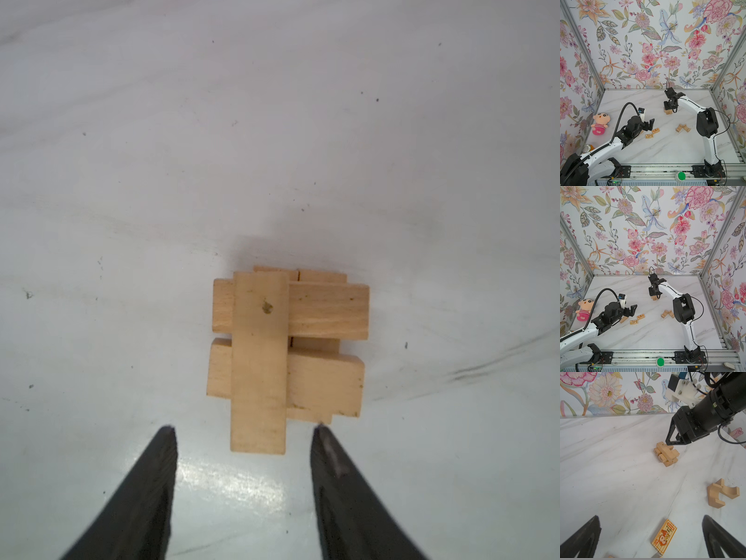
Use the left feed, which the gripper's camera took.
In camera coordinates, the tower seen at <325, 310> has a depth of 15 cm.
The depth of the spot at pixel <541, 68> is 18 cm.
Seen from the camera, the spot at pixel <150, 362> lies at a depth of 18 cm.
